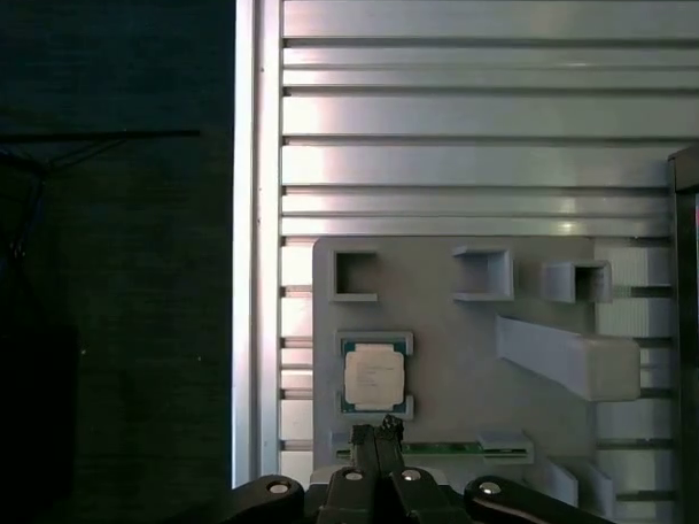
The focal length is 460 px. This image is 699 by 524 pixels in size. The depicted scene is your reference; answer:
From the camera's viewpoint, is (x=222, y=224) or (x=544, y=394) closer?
(x=544, y=394)

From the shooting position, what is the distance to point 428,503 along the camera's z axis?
0.323ft

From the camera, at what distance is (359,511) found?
9.3 centimetres

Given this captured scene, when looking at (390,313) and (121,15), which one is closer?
(390,313)

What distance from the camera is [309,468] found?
13.70 inches

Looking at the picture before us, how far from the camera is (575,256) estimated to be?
1.160ft

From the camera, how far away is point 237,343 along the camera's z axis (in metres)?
0.354

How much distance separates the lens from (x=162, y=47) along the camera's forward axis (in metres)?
1.219

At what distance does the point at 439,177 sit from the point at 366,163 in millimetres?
58

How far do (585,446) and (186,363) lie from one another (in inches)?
40.88

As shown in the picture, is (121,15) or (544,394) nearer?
(544,394)

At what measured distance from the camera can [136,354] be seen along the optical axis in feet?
3.880

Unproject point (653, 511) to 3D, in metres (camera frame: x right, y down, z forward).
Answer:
(0.237, 0.195, 0.351)

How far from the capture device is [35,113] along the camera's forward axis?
1221 mm

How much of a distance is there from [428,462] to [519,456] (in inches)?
2.61

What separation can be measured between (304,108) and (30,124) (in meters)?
1.221

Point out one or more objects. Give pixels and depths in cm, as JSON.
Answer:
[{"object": "slatted aluminium table", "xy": [461, 133], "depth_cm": 36.2}, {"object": "grey plastic fixture", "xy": [439, 317], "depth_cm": 35.0}, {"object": "cpu", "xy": [375, 376], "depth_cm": 33.2}, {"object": "green memory stick", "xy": [439, 451], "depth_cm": 33.0}]

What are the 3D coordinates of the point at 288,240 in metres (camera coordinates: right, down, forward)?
(-0.048, -0.017, 0.362)
